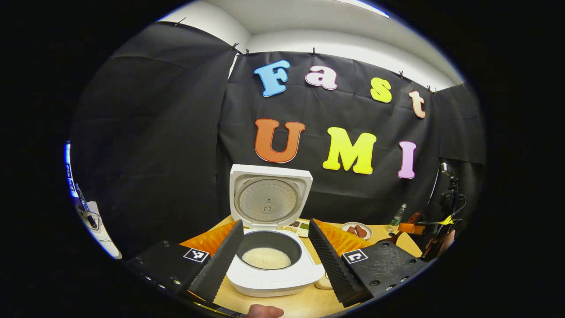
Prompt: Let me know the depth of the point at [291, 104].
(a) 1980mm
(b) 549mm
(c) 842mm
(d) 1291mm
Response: c

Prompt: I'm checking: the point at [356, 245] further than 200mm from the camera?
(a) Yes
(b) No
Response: b

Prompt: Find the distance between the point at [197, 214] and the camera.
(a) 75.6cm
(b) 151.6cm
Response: a

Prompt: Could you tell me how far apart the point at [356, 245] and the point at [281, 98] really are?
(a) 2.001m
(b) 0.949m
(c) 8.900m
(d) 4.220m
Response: b

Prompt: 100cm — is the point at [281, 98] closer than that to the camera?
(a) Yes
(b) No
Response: a

